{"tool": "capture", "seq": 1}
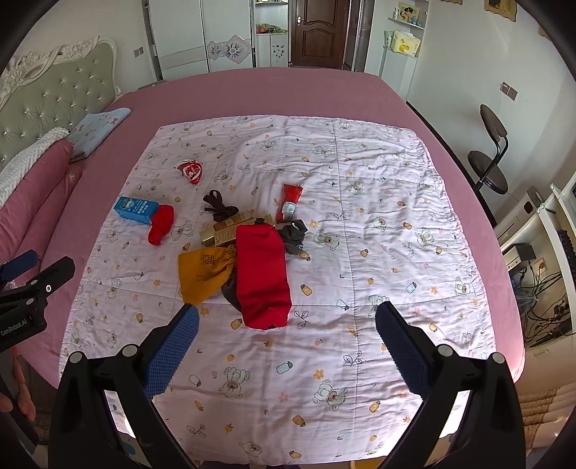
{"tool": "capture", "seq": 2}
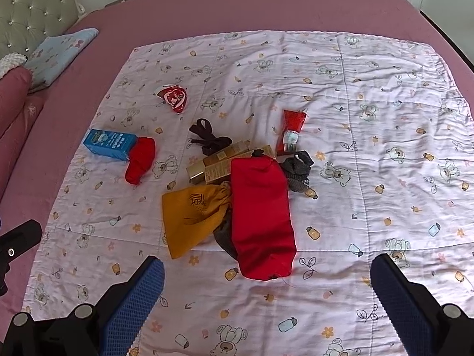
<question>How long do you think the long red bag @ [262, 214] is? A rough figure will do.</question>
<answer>about 18 centimeters</answer>
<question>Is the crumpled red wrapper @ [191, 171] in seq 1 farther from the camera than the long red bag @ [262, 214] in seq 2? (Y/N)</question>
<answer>Y</answer>
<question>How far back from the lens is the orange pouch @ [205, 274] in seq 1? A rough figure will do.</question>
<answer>about 41 centimeters</answer>
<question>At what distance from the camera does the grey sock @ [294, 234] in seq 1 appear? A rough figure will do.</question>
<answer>about 42 centimeters</answer>
